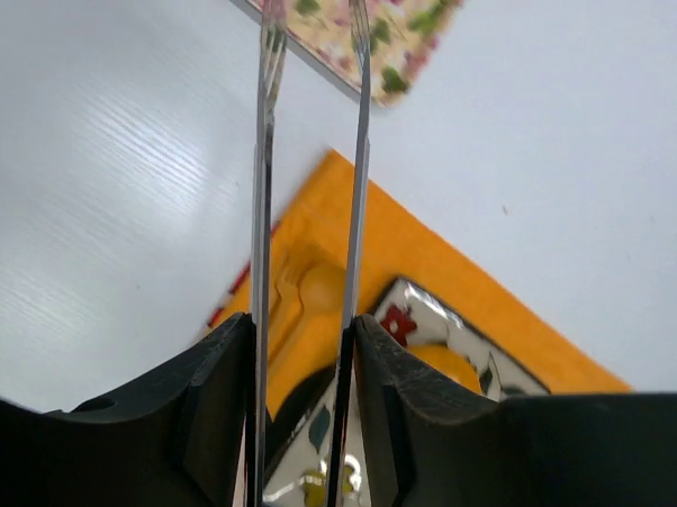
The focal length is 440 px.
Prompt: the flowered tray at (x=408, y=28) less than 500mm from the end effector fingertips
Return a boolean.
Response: True

